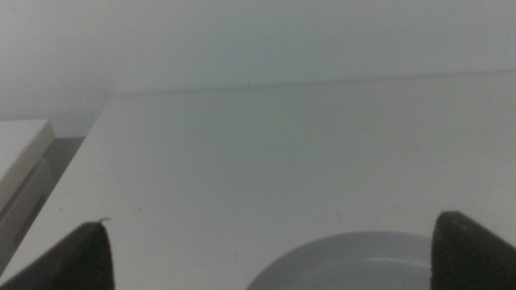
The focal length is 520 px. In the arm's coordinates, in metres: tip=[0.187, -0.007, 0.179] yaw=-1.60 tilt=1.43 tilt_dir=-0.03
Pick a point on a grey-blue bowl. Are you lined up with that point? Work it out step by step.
Grey-blue bowl: pixel (349, 277)
Where the gripper would land, going straight down: below the image
Error right in the image ≈ 0.053 m
Error up in the image ≈ 0.165 m
Image right, in the arm's axes = (cos(yaw), sin(yaw)) = (cos(-1.60), sin(-1.60)) = (-0.029, -1.000)
Image up, in the arm's axes = (-sin(yaw), cos(yaw)) = (1.000, -0.029)
Move = error right × image right + error up × image up = 0.053 × (-0.029, -1.000) + 0.165 × (1.000, -0.029) = (0.163, -0.058) m
Target = tip + move = (0.187, -0.007) + (0.163, -0.058) = (0.350, -0.065) m
Distance to move = √(0.163² + (-0.058)²) = 0.173 m
Lined up (within 0.02 m)? 0.173 ≥ 0.02, so no
